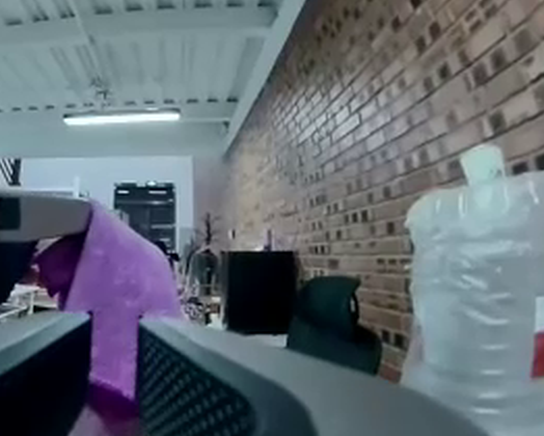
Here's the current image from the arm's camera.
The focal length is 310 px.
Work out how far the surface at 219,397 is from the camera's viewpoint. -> 7.4 centimetres
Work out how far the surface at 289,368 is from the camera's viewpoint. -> 8.1 centimetres
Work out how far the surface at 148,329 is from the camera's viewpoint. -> 9.6 centimetres
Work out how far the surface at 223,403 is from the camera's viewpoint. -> 7.3 centimetres
